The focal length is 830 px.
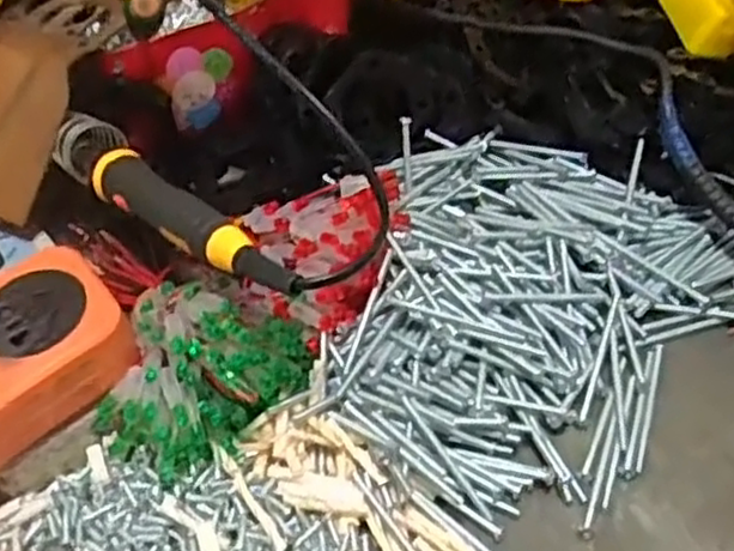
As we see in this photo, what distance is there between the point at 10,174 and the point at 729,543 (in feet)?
1.146

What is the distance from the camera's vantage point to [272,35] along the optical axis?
0.436 meters

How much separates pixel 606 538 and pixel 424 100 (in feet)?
0.773

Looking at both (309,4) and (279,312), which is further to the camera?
(309,4)

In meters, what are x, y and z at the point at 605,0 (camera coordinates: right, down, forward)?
(0.143, -0.165, 0.500)

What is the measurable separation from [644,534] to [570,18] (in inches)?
11.12

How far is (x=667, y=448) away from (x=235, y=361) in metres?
0.179

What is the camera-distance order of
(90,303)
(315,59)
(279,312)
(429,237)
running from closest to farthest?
1. (90,303)
2. (279,312)
3. (429,237)
4. (315,59)

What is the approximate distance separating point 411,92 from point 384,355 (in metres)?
0.155

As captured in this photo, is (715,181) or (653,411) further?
(715,181)

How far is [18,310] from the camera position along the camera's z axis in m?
0.322

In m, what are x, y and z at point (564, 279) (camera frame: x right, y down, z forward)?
(0.091, 0.002, 0.381)

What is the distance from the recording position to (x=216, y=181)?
0.431 m

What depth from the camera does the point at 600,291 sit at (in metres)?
0.383

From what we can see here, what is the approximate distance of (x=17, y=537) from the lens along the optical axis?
323 mm

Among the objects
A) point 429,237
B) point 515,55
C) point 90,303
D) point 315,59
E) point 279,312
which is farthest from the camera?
point 515,55

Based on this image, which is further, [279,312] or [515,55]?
[515,55]

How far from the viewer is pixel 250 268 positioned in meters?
0.297

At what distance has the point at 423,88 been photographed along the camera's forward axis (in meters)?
0.437

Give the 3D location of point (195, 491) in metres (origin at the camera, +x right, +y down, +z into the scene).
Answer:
(-0.069, 0.086, 0.329)

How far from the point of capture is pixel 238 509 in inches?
12.82

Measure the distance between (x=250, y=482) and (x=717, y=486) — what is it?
0.606 feet

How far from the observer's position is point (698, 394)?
0.354 metres
